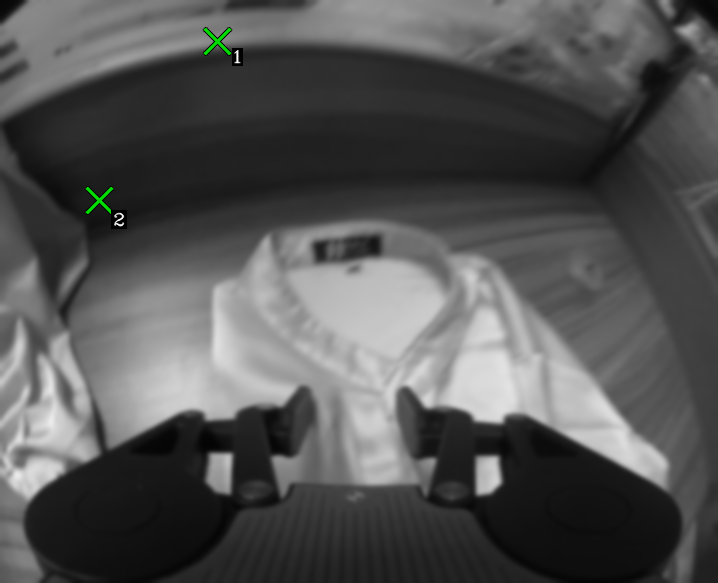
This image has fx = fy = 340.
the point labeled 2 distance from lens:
18 cm
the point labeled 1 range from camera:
13 cm
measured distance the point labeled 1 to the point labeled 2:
14 cm
